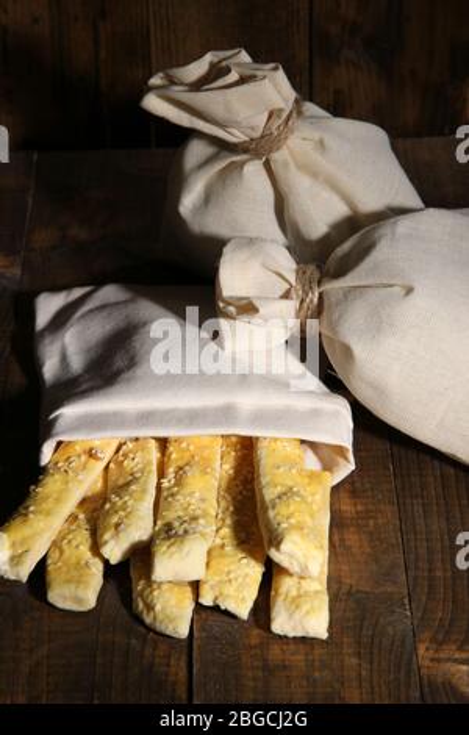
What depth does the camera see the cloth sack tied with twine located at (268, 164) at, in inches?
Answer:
41.6 in
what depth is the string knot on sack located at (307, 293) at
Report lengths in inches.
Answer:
38.8 in
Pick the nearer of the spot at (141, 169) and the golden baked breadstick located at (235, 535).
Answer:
the golden baked breadstick located at (235, 535)
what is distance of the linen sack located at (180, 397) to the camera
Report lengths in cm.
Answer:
97.5 cm
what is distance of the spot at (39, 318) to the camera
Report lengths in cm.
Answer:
108.0 cm
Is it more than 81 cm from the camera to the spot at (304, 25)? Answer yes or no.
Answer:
yes
